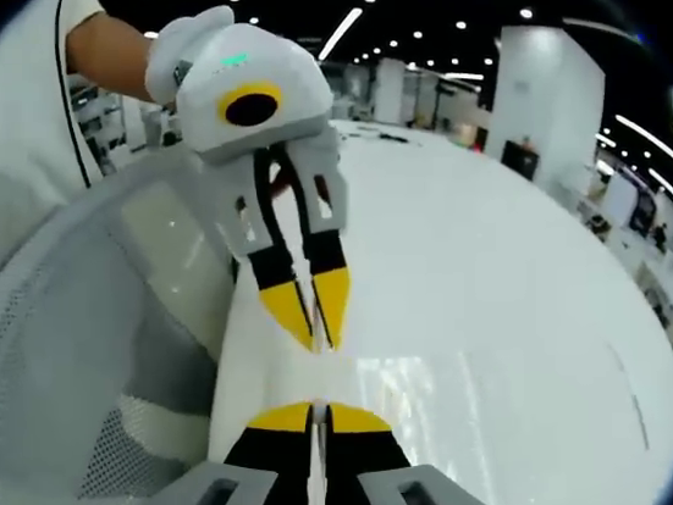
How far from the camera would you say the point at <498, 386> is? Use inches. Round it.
8 inches
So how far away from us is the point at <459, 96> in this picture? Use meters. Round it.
3.93 meters
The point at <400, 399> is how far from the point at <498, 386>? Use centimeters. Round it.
11 centimeters
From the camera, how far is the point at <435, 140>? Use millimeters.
1318 millimeters
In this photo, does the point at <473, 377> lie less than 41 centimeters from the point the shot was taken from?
Yes
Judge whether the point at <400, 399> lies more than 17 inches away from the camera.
No
